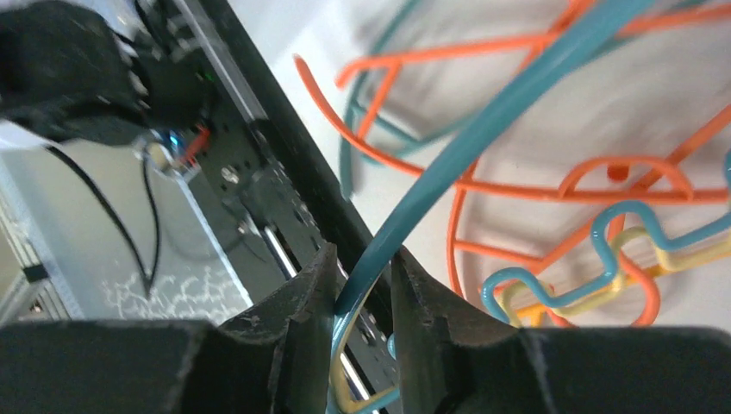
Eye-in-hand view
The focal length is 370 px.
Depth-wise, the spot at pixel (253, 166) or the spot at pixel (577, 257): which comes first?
spot at pixel (577, 257)
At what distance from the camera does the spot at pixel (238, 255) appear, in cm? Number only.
37.2
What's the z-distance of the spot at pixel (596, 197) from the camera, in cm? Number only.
20.9
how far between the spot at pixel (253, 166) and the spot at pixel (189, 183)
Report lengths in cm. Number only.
9.8
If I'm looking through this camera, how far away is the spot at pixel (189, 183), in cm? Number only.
38.6
